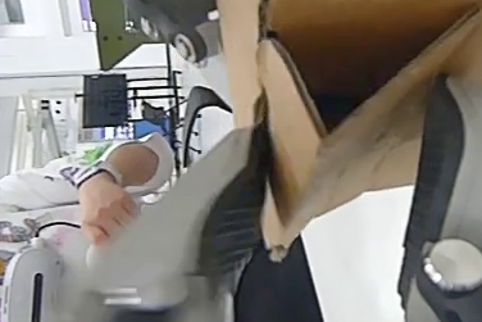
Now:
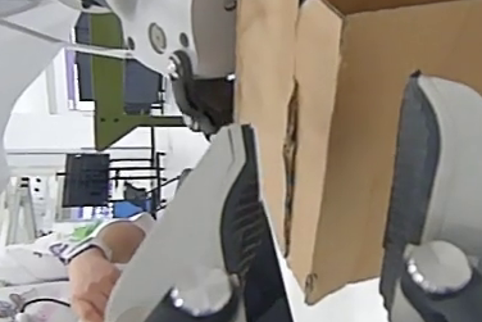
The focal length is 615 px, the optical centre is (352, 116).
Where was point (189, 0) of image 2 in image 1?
out of view
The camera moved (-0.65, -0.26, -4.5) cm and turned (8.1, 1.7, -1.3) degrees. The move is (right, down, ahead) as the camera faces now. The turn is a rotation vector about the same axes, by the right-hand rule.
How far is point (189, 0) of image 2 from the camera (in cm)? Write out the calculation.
In image 1: out of view, so can't triangulate
Depth by eye ≈ 20.2 cm
